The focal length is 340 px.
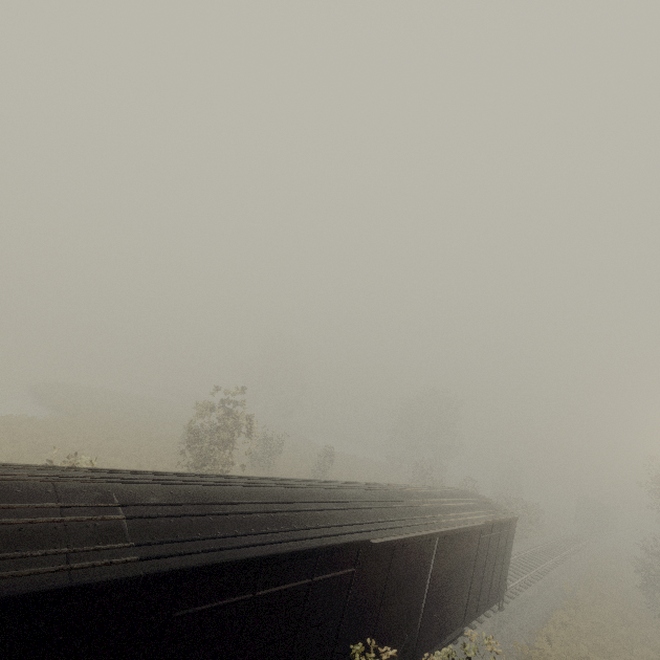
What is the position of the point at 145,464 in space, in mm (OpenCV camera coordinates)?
(-12599, 9258, 22783)

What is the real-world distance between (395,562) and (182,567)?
5.81 m

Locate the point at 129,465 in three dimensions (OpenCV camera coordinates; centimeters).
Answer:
(-1278, 872, 2130)

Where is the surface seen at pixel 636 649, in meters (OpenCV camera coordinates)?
(16.52, 17.25, 18.15)

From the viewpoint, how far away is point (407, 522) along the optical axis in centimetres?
910

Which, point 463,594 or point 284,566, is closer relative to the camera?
point 284,566

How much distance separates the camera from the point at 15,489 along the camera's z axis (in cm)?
438

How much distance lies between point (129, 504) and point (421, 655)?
9.91 metres

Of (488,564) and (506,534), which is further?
(506,534)

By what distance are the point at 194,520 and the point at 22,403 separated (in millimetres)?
34851

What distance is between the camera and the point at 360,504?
8.90m

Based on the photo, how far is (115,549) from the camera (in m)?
4.08

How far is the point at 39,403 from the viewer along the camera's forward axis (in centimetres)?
3079

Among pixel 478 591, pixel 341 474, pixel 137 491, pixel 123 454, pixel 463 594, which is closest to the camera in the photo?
pixel 137 491

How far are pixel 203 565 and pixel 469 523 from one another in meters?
10.2

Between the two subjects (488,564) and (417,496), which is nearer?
(417,496)

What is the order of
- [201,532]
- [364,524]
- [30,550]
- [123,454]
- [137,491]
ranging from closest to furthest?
[30,550], [201,532], [137,491], [364,524], [123,454]

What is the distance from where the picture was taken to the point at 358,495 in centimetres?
965

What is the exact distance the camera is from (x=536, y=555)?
2885cm

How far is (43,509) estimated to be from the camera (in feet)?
13.7

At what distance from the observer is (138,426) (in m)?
31.0

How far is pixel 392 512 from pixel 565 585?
23156 millimetres
